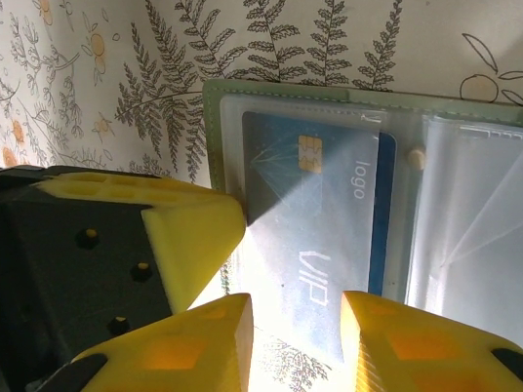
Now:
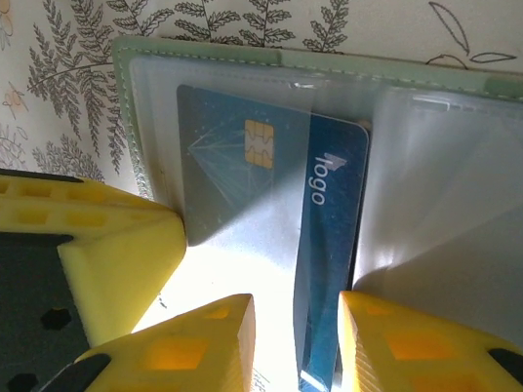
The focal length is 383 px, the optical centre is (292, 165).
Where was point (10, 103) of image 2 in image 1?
[98, 130]
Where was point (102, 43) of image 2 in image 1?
[184, 76]
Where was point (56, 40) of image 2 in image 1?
[143, 75]
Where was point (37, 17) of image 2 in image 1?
[127, 57]
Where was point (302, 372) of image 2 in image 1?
hidden
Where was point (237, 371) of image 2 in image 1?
on the gripper
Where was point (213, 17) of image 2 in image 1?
[281, 51]
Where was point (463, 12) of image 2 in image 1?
[491, 40]
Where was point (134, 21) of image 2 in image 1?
[212, 58]
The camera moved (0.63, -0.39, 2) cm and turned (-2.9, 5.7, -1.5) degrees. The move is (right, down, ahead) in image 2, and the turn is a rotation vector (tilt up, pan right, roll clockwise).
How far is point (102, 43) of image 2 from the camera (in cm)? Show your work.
In image 1: (184, 76)
Lens distortion: small
With the camera's turn undone = (184, 76) rotated by (2.9, -5.7, 1.5) degrees = (143, 48)
Shift in x = 143 - 102 = 41 px
Pixels from centre = 143 - 292 = -149 px
Depth = (focal length * move right - pixels from centre * move ahead) / shift = (383 * 0.63 - (-149) * 2) / 41 = (241.29 - (-298)) / 41 = 539.29 / 41 = 13.2 cm
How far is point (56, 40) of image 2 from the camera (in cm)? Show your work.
In image 1: (143, 75)
Lens distortion: small
With the camera's turn undone = (143, 75) rotated by (2.9, -5.7, 1.5) degrees = (98, 45)
Shift in x = 98 - 56 = 42 px
Pixels from centre = 98 - 292 = -194 px
Depth = (focal length * move right - pixels from centre * move ahead) / shift = (383 * 0.63 - (-194) * 2) / 42 = (241.29 - (-388)) / 42 = 629.29 / 42 = 15.0 cm
